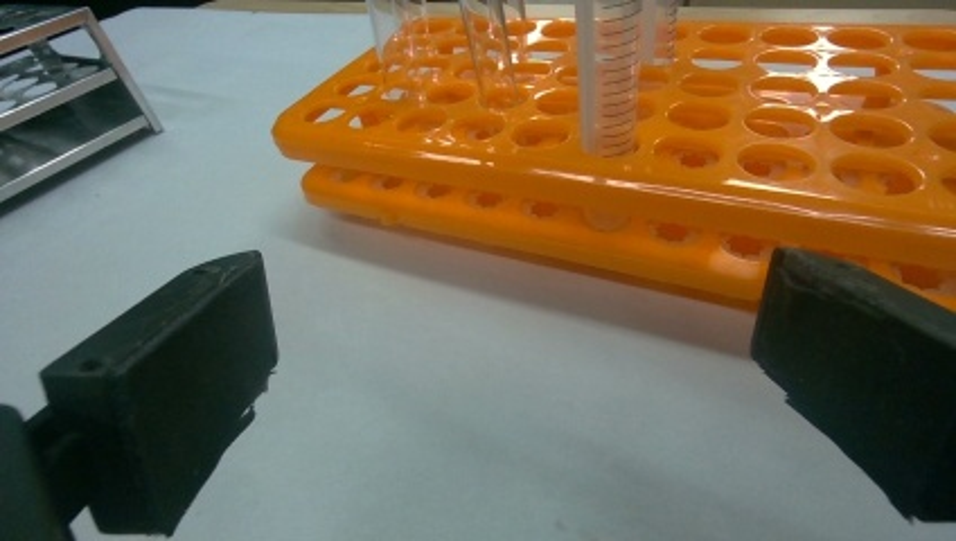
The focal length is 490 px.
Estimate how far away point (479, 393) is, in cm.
14.8
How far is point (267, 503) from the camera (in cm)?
13.2
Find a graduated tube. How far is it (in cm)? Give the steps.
Pixel: (614, 77)
Edges: (580, 78), (639, 78)
Size in pixels = 639 − 580 = 59 px
True size ≈ 1.6 cm
Distance from the camera = focal length × true size / size in pixels = 490 × 1.6 / 59 = 13.3 cm
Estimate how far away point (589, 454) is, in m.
0.129
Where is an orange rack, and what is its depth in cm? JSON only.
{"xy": [700, 170], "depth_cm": 13.3}
